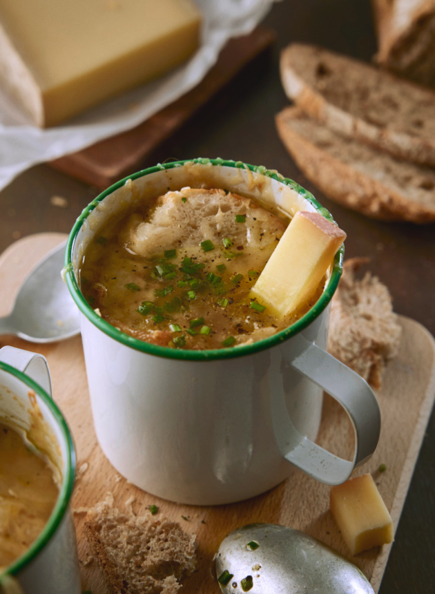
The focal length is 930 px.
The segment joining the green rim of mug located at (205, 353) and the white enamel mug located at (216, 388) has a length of 1.6 centimetres.
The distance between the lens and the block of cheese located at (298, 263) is 28.9 centimetres.
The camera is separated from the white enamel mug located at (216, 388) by 27.9 centimetres.
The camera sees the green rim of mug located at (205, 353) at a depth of 26.8 centimetres.
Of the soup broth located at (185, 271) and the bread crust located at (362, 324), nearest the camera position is the soup broth.
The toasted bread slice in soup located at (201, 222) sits 32.5 centimetres from the camera.
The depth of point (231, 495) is 31.9 centimetres.
